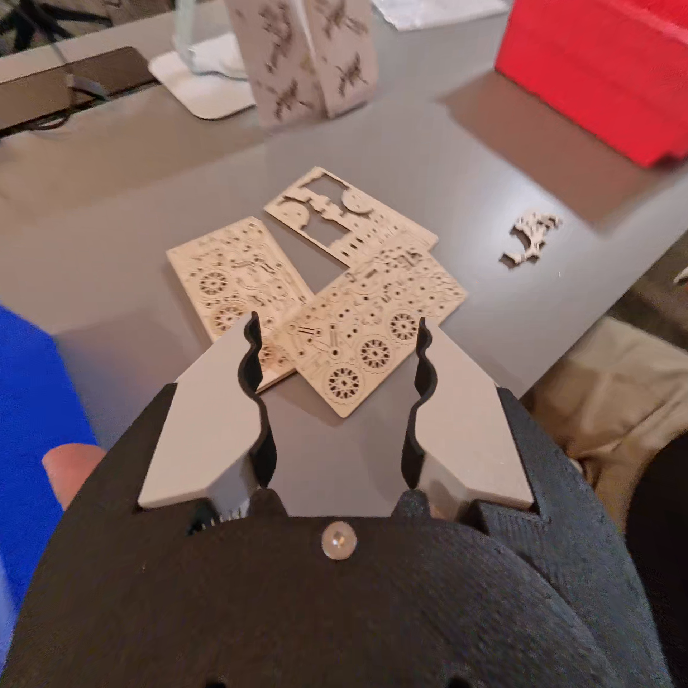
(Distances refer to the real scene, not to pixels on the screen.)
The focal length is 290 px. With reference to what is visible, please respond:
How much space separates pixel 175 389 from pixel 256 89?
37.4cm

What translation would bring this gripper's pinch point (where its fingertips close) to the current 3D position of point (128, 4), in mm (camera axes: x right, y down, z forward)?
(-1367, -2137, 1674)

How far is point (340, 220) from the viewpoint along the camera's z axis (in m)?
0.306

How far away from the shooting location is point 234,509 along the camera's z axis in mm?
67

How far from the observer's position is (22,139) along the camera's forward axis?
33.8 centimetres

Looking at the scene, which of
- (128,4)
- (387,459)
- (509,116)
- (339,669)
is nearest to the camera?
(339,669)

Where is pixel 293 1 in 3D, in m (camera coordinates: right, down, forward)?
(-0.051, -0.345, 0.291)

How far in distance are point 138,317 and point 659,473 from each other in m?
0.495

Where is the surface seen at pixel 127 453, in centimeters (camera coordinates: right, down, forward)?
(-5.2, 2.6, 6.9)

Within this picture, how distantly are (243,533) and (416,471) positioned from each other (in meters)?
0.043

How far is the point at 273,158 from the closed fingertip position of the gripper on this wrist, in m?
0.292

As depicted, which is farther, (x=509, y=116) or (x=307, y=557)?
(x=509, y=116)

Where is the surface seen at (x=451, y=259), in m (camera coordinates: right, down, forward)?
(0.110, -0.086, 0.294)

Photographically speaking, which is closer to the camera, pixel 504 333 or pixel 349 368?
pixel 349 368

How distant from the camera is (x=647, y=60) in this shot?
30.7 cm

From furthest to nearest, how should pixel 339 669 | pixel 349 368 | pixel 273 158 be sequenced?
pixel 273 158 → pixel 349 368 → pixel 339 669

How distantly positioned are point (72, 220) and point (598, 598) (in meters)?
0.437

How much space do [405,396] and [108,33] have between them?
2.232ft

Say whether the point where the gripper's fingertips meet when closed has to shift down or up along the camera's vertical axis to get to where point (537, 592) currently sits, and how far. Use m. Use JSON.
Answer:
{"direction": "down", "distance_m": 0.053}

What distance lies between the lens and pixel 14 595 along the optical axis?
0.101m

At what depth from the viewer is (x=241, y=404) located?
0.270 feet

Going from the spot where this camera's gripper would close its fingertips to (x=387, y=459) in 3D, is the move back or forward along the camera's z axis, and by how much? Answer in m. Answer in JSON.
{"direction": "forward", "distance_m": 0.064}

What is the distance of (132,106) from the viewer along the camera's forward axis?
370 millimetres

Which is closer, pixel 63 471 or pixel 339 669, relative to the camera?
pixel 339 669

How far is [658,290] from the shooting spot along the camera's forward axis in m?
1.160

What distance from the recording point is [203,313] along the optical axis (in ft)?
0.815

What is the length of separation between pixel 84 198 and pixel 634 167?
0.642m
